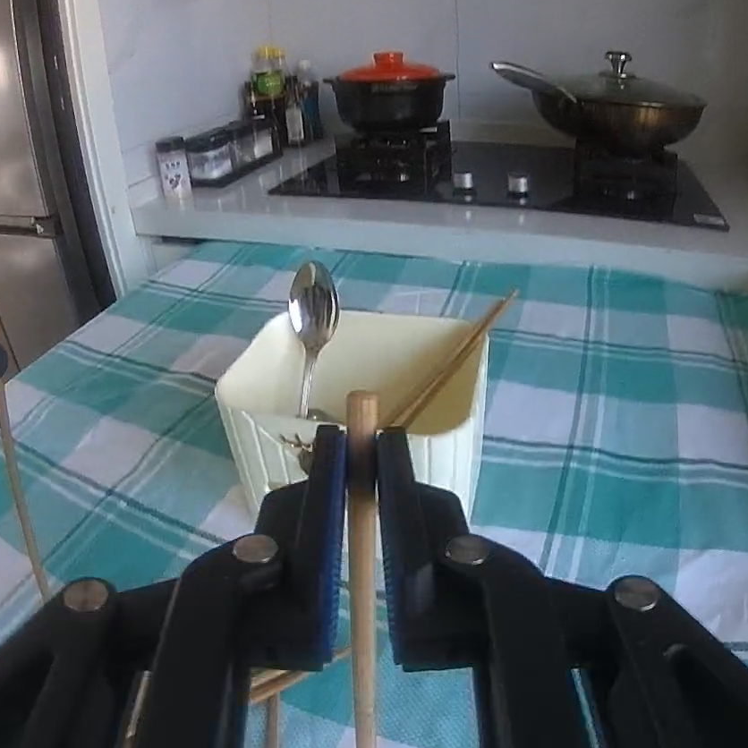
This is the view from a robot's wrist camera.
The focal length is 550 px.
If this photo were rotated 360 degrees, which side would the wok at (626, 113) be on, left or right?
right
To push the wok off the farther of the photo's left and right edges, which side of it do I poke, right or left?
right
